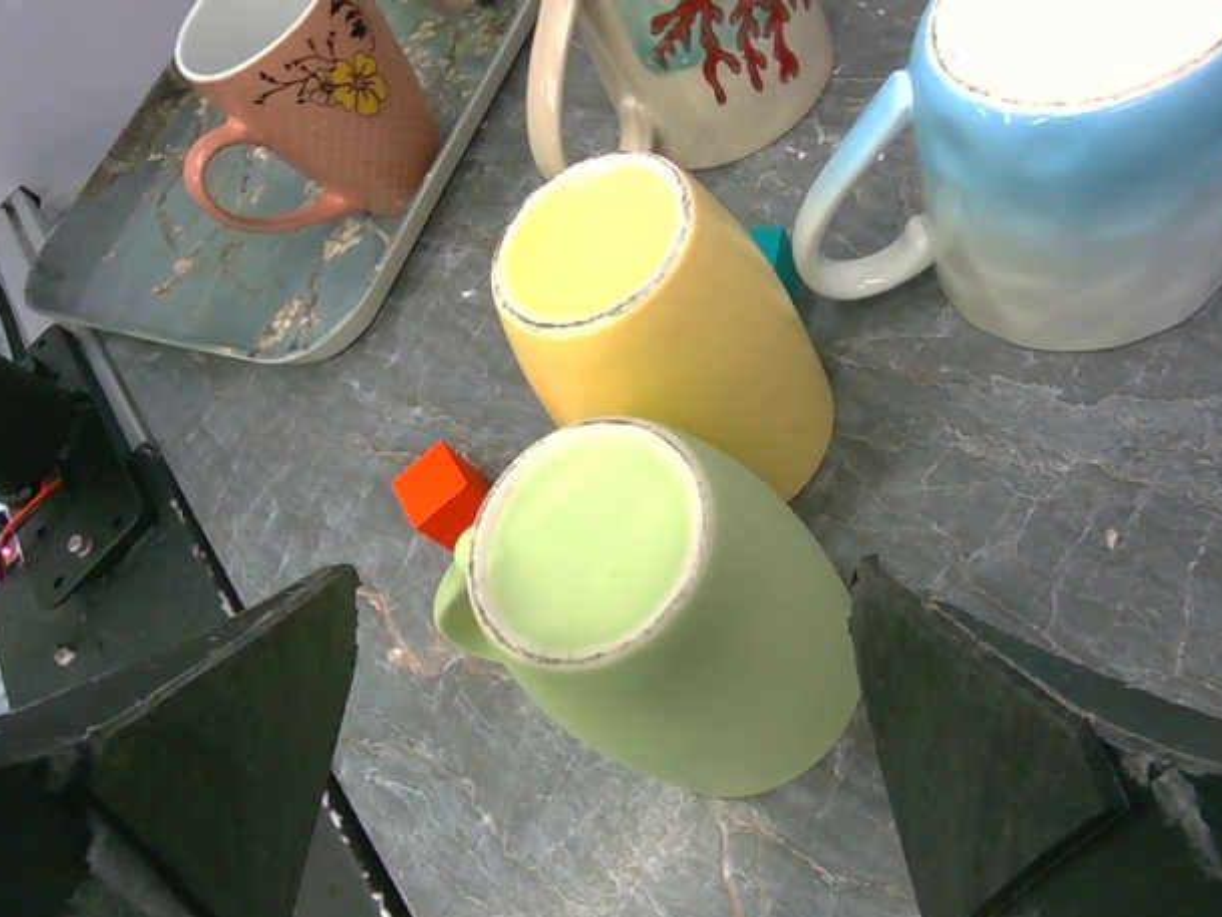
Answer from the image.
Suppose a robot must pull the tray seen at <145, 271>, not push it, so it lines up with the image centre. Which side of the tray seen at <145, 271> should the gripper hold, right or left? -> right
Advising a photographer using on-camera flash on two matching objects: which risks being underexposed, the green mug seen at <643, 582> or the cream mug seen at <713, 69>? -> the cream mug
Would the test x > width / 2 evaluate to true for the tray seen at <145, 271>? -> no
Suppose scene points in front of the lens get negative z values. Which object's z is the maximum of the two, the cream mug seen at <713, 69> or the green mug seen at <643, 582>? -> the green mug
